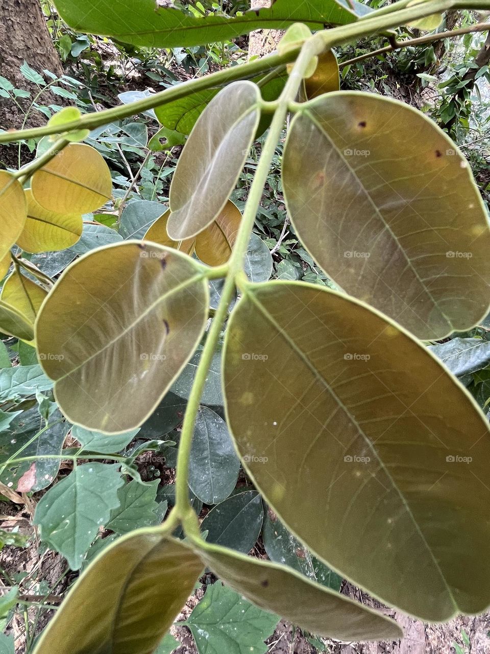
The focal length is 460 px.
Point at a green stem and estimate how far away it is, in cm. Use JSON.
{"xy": [230, 278], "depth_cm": 13.4}
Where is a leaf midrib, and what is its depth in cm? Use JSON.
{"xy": [354, 422], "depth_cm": 12.8}
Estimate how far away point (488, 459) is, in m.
0.116
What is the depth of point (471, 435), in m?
0.117
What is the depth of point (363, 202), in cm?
16.8
